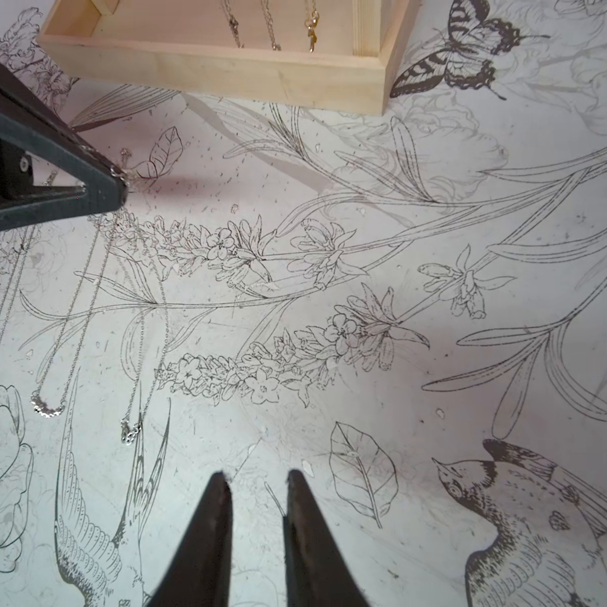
**Question:** Compared with the jaws, is the jewelry display stand located at (166,26) on the left or the right?
**Answer:** left

**Question:** what's the forward distance to the jewelry display stand located at (166,26) from the fingertips along the tool axis
**Answer:** 0.316 meters

**Question:** Where is the jewelry display stand located at (166,26) vertically relative to where my hand is pointing, in the wrist camera image?
**Answer:** up 0.155 meters

